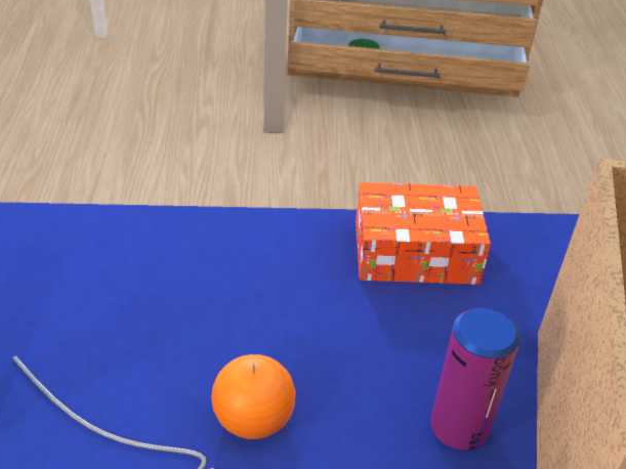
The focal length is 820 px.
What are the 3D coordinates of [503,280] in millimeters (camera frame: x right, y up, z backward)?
(207, -50, -896)

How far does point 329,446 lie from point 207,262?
264 mm

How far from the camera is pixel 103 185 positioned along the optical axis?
1.954 metres

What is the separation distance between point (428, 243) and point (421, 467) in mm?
237

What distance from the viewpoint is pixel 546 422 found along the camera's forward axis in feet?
2.338

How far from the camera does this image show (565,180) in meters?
2.059

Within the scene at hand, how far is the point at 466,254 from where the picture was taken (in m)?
0.859

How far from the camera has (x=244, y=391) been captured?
686 millimetres

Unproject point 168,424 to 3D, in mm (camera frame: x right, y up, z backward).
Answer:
(-130, -171, -733)

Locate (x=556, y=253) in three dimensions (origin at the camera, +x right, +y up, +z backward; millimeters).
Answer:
(275, -21, -933)

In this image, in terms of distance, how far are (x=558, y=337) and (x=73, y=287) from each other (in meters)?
0.486

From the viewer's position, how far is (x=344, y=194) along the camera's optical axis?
197.6cm

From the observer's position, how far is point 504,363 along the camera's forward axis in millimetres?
650

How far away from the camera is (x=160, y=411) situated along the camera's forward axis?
743mm

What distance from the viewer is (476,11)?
226.4 cm
